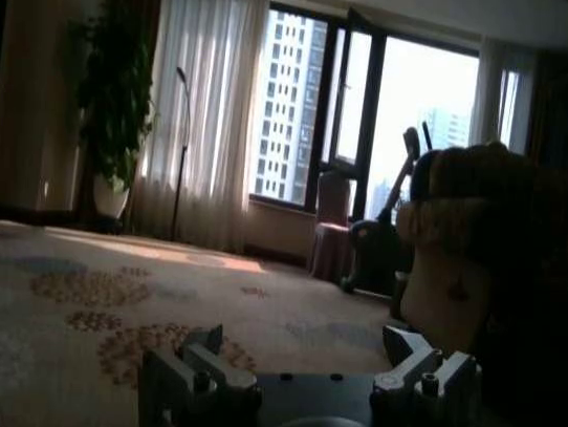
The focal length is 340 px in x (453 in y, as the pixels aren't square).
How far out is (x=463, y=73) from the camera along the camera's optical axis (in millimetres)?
4176

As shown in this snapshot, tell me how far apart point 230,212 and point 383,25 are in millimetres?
2505

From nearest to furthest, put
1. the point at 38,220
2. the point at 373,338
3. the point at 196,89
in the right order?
the point at 373,338 → the point at 38,220 → the point at 196,89

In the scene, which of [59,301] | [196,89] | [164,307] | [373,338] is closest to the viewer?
[59,301]

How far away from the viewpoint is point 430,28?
407.0cm

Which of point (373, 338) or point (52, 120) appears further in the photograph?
point (52, 120)

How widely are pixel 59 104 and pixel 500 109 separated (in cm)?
466.5

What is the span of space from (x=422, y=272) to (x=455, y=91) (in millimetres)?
2794

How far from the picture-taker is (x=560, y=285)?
4.567 feet

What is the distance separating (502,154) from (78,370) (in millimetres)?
2323

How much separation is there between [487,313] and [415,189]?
2.749ft

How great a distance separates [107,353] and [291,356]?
0.726 m

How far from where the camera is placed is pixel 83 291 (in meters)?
1.692

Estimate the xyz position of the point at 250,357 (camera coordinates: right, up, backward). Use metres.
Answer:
(-0.136, -0.440, -1.384)

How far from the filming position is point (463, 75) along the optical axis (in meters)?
4.176

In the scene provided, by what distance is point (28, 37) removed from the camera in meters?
2.913

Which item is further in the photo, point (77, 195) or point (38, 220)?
point (77, 195)

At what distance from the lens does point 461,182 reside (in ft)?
6.567

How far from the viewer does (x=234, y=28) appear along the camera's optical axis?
3955 mm

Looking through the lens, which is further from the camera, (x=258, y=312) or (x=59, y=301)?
(x=258, y=312)

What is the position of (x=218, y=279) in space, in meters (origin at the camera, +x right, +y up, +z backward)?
(-0.483, -0.364, -2.501)

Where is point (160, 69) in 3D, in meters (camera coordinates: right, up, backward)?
(-1.420, 1.239, -3.945)

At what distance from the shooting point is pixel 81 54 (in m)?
3.282
